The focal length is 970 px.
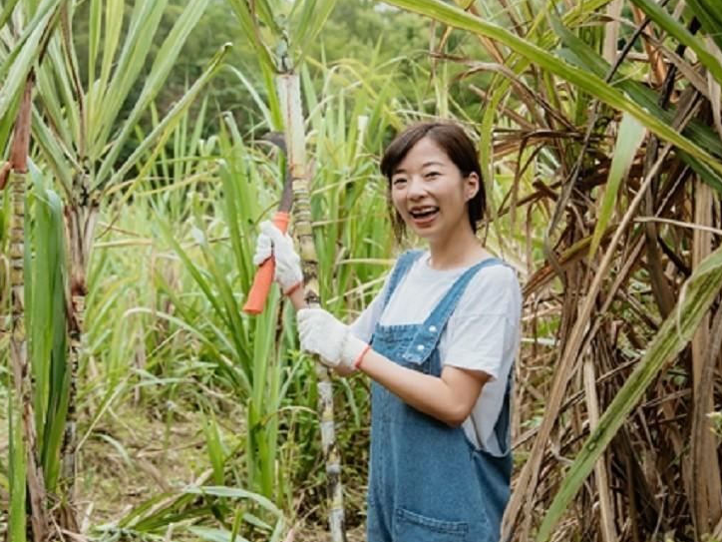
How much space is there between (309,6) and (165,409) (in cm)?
187

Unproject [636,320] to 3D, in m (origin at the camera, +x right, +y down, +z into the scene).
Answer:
(0.39, 0.07, 1.36)

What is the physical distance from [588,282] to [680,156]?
254 millimetres

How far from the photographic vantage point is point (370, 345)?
1.42 metres

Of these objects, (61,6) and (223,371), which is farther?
(223,371)

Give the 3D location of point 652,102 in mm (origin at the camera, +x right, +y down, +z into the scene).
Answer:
(305, -176, 1008)

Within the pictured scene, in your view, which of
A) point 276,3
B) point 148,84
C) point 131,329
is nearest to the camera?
point 276,3

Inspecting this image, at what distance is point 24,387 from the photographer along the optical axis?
1.32 meters

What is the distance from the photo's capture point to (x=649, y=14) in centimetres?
64

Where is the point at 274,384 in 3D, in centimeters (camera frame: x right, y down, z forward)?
(-18, 23, 200)

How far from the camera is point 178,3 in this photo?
1654 cm

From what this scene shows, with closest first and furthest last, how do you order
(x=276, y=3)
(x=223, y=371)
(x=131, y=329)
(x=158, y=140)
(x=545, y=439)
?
1. (x=545, y=439)
2. (x=276, y=3)
3. (x=158, y=140)
4. (x=223, y=371)
5. (x=131, y=329)

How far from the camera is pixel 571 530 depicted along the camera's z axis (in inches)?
56.3

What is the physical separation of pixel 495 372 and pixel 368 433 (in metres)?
1.15

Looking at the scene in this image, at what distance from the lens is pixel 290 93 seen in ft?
4.16

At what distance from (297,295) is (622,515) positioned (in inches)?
21.9

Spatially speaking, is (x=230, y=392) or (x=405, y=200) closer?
(x=405, y=200)

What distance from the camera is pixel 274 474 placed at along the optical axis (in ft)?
6.72

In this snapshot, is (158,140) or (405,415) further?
(158,140)

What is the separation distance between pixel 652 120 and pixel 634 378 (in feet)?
0.64

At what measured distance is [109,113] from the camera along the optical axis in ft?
4.91

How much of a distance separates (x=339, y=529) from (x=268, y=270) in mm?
381

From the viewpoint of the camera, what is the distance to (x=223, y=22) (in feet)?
58.0
